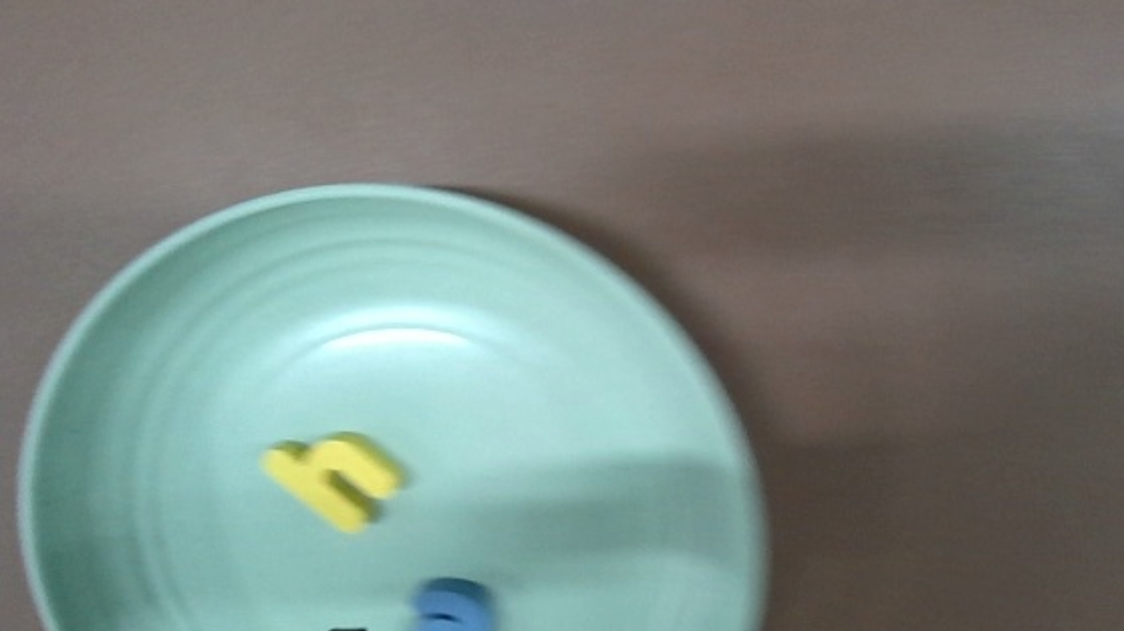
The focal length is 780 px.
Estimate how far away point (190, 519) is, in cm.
22.9
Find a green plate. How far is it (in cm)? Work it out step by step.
Position in the image: (665, 392)
Endpoints: (21, 520), (762, 520)
Size in the image = 762 - 21 = 741 px
Physical size ≈ 19.8 cm
Distance from the camera = focal length × physical size / size in the image = 780 × 19.8 / 741 = 20.8 cm
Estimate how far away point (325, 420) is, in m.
0.223
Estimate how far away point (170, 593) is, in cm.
23.1
